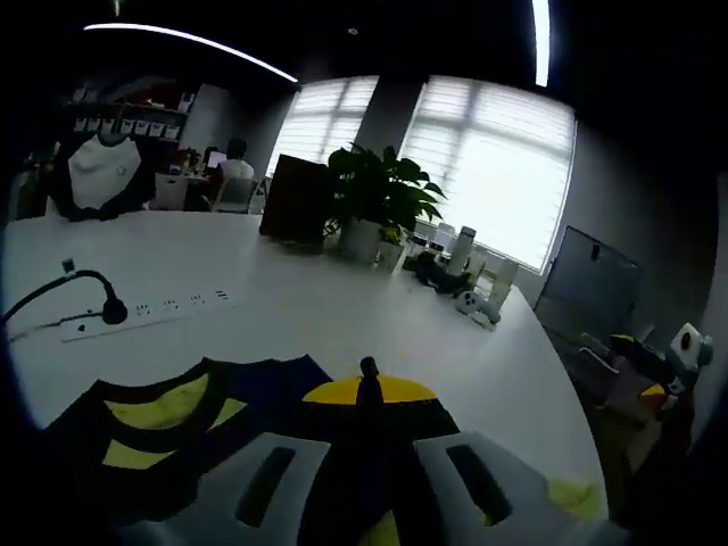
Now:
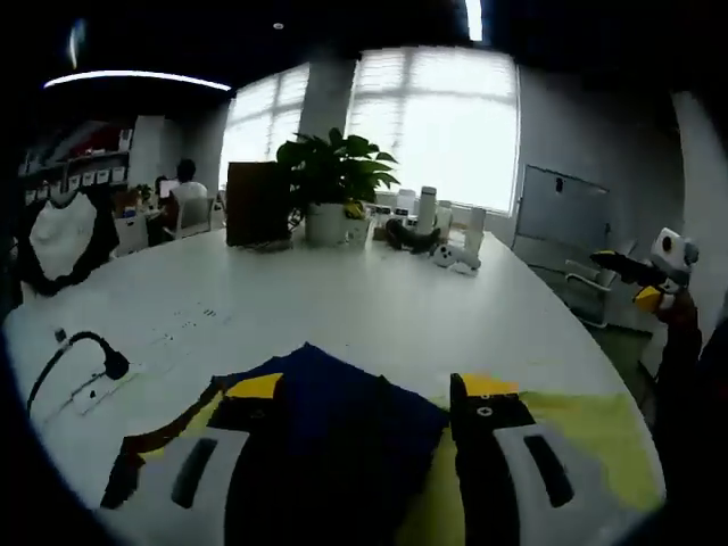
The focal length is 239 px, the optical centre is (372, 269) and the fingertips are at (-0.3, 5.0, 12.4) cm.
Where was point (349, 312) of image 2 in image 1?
[361, 337]
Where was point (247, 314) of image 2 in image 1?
[256, 307]
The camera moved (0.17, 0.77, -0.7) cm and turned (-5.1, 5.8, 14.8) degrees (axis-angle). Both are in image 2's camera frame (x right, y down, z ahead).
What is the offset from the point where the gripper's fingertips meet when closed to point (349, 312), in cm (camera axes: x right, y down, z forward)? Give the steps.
Same point in image 1: (361, 337)
Lens distortion: small
Without the rotation = (361, 337) rotated by (5.1, -5.8, -14.8) degrees = (352, 319)
Shift in y = 319 - 312 = 7 px, too small to triangulate
Depth by eye ~ 34.2 cm
Right of the camera = (x - centre x) * depth / focal length = (349 - 372) * 34.2 / 239 = -3.3 cm
Down from the camera = (y - centre y) * depth / focal length = (312 - 269) * 34.2 / 239 = 6.2 cm
Offset = (right, down, depth) - fingertips = (-3.3, 6.2, 34.2) - (-0.3, 5.0, 12.4) = (-3.0, 1.2, 21.8) cm
Between the fingers? no
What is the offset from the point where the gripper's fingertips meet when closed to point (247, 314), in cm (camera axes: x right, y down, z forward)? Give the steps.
Same point in image 1: (256, 307)
Lens distortion: too large to triangulate
Depth by eye ~ 30.0 cm
Right of the camera ~ -17.6 cm
Down from the camera ~ 6.3 cm
Offset = (right, down, depth) - fingertips = (-17.6, 6.3, 30.0) - (-0.3, 5.0, 12.4) = (-17.3, 1.3, 17.6) cm
Between the fingers? no
